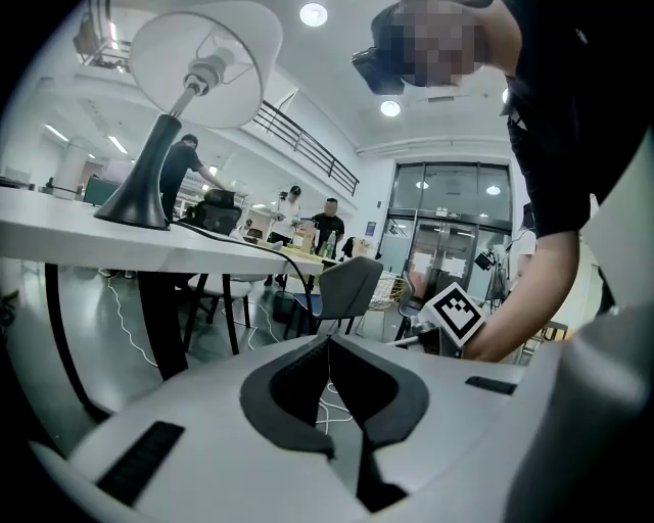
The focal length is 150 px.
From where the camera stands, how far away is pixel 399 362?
67 mm

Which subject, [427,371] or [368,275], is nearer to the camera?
[427,371]

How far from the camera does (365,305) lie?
114.5 centimetres

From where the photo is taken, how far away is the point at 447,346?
13.9 cm

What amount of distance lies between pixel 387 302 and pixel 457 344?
1.436 metres

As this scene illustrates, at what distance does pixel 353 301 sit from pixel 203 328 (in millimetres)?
1182

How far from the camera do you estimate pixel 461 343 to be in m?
0.129

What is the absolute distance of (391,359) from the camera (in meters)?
0.071

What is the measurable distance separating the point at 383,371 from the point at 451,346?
148 mm

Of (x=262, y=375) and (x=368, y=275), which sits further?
(x=368, y=275)

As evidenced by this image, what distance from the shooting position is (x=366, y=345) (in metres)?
0.088

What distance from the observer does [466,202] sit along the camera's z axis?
3.326 metres

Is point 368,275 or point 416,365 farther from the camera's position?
point 368,275

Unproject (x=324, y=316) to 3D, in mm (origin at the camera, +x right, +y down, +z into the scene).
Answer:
(-19, 392, 1020)

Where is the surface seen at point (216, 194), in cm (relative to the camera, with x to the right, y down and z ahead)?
(-111.7, -65.4, 128.0)

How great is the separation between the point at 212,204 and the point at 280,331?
1.429 meters

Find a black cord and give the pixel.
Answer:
(305, 286)

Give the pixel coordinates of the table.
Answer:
(61,240)

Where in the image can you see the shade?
(205, 50)

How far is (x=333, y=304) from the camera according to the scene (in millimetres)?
1019
